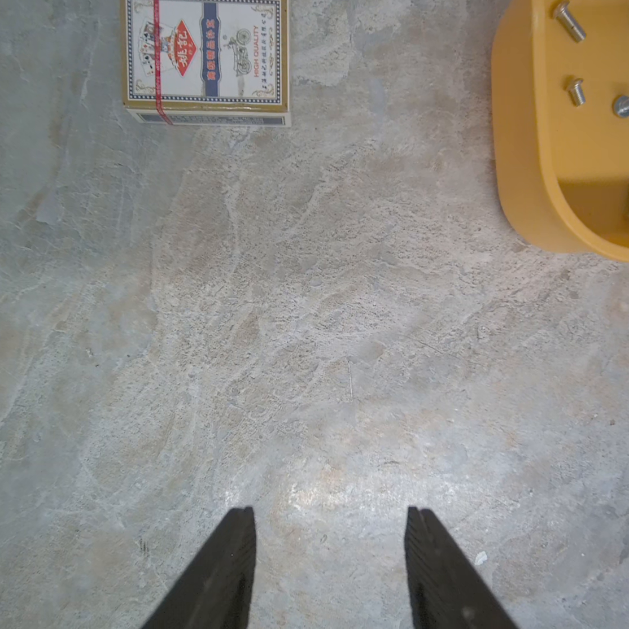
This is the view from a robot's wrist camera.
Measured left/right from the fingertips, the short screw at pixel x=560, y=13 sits 13 centimeters right.
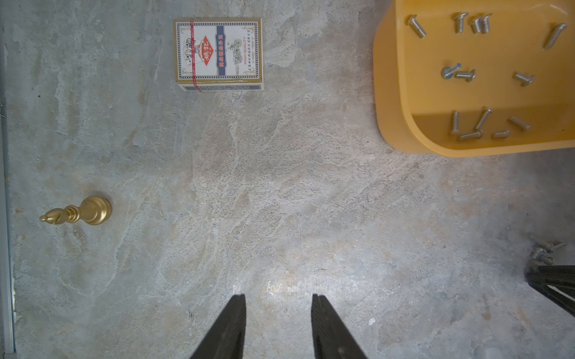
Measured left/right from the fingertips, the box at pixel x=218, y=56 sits 6 centimeters left.
